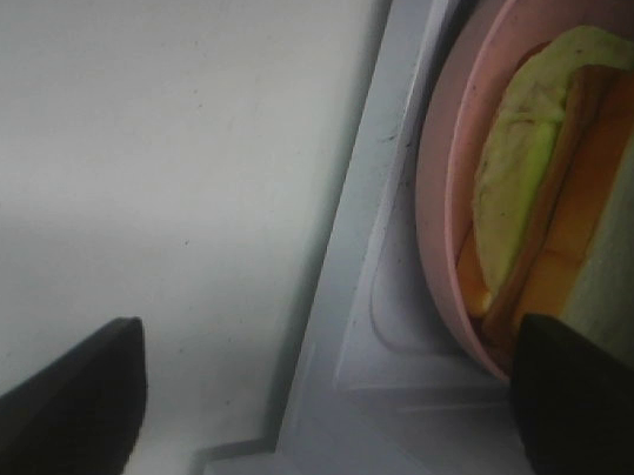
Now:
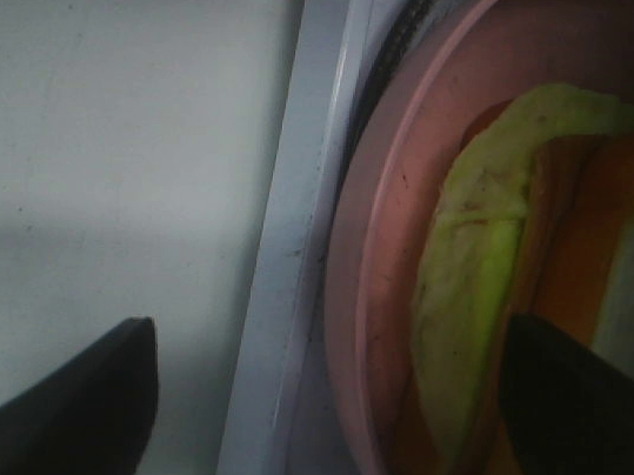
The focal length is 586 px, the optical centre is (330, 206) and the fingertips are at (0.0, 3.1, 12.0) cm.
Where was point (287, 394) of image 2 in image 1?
[376, 242]
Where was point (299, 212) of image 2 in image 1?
[393, 108]
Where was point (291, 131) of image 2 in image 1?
[388, 50]
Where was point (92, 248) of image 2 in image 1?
[237, 130]
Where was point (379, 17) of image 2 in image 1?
out of view
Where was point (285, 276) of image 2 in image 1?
[378, 156]
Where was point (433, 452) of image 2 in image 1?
[483, 284]
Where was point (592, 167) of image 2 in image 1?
[614, 90]
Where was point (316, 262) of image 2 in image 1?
[405, 146]
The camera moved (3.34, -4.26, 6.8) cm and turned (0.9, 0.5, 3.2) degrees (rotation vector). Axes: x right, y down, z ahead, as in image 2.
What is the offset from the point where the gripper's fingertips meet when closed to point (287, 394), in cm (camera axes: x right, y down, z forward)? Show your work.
In image 1: (376, 242)
Lens distortion: small
With the camera's turn undone = (376, 242) rotated by (-0.9, -0.5, -3.2) degrees = (373, 249)
Disparity in y = 249 - 394 = -145 px
Pixels from centre = 249 - 206 = 43 px
Depth = (focal length * move down - pixels from centre * move ahead) / disparity = (586 * (-4.26) - 43 * 6.8) / (-145) = (-2496.36 - 292.4) / (-145) = -2788.76 / (-145) = 19.2 cm
Right of the camera = (x - centre x) * depth / focal length = (287 - 330) * 19.2 / 586 = -1.4 cm
Down from the camera = (y - centre y) * depth / focal length = (394 - 206) * 19.2 / 586 = 6.2 cm
Offset = (right, down, depth) - fingertips = (-1.4, 6.2, 19.2) - (0.0, 3.1, 12.0) = (-1.4, 3.1, 7.2) cm
Would closing now pinch that exact spot? no
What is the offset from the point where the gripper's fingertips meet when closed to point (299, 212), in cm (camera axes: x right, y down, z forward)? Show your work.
In image 1: (393, 108)
Lens distortion: small
With the camera's turn undone = (393, 108) rotated by (-0.9, -0.5, -3.2) degrees = (382, 114)
Disparity in y = 114 - 212 = -98 px
Pixels from centre = 114 - 206 = -92 px
Depth = (focal length * move down - pixels from centre * move ahead) / disparity = (586 * (-4.26) - (-92) * 6.8) / (-98) = (-2496.36 - (-625.6)) / (-98) = -1870.76 / (-98) = 19.1 cm
Right of the camera = (x - centre x) * depth / focal length = (299 - 330) * 19.1 / 586 = -1.0 cm
Down from the camera = (y - centre y) * depth / focal length = (212 - 206) * 19.1 / 586 = 0.2 cm
Offset = (right, down, depth) - fingertips = (-1.0, 0.2, 19.1) - (0.0, 3.1, 12.0) = (-1.0, -2.9, 7.1) cm
Would closing now pinch that exact spot? no
